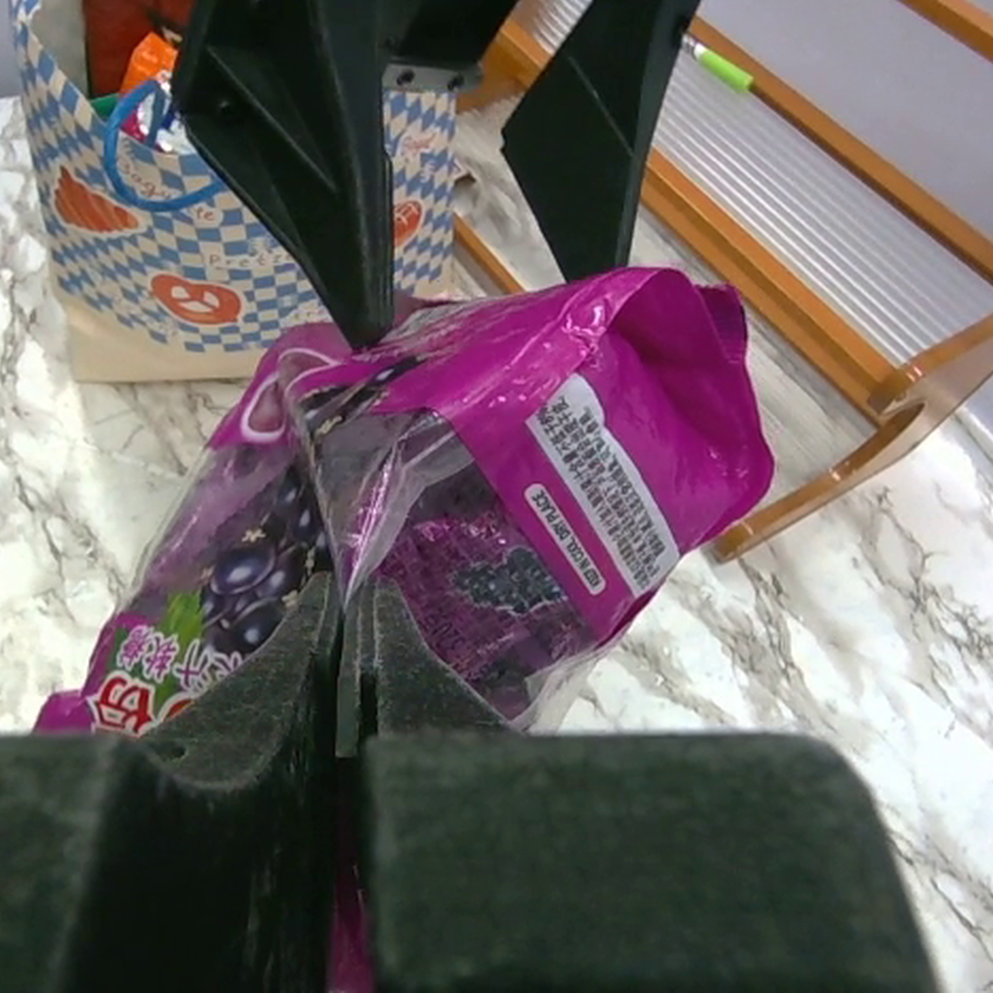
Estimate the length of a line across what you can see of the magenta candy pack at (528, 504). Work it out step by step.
Actual size ≈ 14.0 cm
Endpoints: (138, 574), (771, 461)
Size in the image = √((771 − 138)² + (574 − 461)²) = 643 px
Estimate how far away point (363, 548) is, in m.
0.131
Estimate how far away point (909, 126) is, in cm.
54.4
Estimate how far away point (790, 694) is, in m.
0.503
